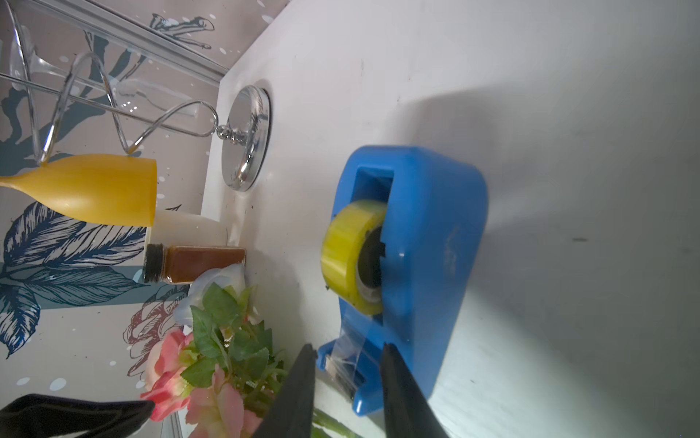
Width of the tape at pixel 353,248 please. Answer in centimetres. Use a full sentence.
The estimated width of the tape at pixel 353,248 is 2.4 centimetres.

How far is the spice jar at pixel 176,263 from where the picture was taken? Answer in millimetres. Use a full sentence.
From the lens, the spice jar at pixel 176,263 is about 288 millimetres away.

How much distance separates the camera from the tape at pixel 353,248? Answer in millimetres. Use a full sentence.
The tape at pixel 353,248 lies at roughly 95 millimetres from the camera.

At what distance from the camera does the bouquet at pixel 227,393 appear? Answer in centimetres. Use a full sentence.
Looking through the camera, the bouquet at pixel 227,393 is about 17.9 centimetres away.

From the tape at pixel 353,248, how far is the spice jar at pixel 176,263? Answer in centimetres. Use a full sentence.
The real-world distance between the tape at pixel 353,248 and the spice jar at pixel 176,263 is approximately 28.4 centimetres.

